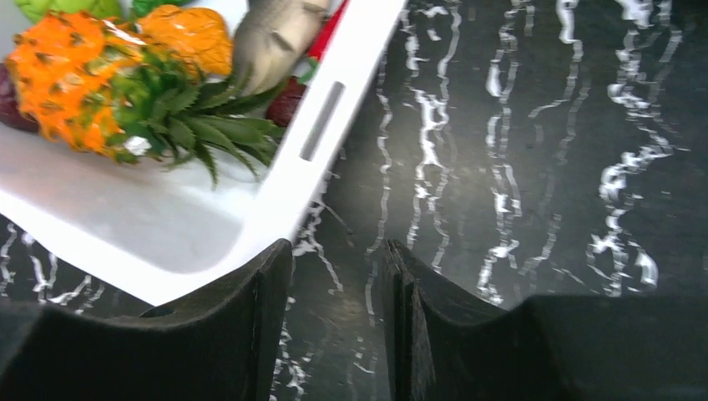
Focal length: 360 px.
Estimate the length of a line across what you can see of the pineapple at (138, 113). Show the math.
Actual size: about 8.7 cm
Edges: (120, 162), (164, 45)
Size in pixels = sqrt((164 - 120)^2 + (162 - 45)^2) = 125 px
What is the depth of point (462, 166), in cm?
29.9
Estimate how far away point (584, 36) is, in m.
0.29
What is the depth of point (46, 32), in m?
0.22
